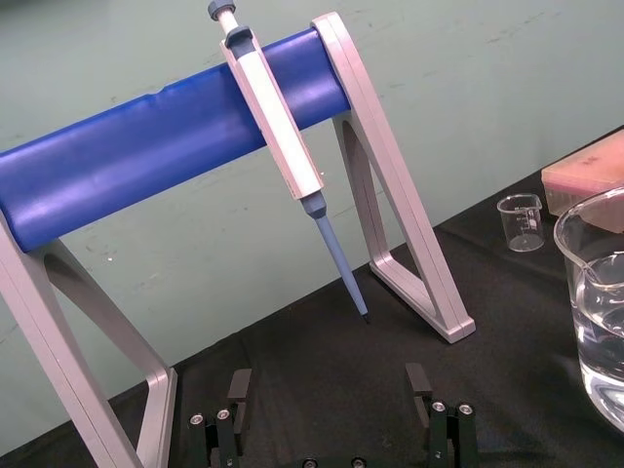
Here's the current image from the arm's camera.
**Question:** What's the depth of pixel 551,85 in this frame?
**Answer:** 80.2cm.

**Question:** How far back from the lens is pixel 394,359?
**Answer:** 31.4cm.

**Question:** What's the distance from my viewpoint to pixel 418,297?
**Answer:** 34.8cm.

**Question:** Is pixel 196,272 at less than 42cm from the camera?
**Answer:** No.

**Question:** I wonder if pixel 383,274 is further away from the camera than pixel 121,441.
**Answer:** Yes.

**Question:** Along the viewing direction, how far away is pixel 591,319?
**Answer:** 18.6cm.

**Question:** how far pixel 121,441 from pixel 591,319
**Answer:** 29.6cm.

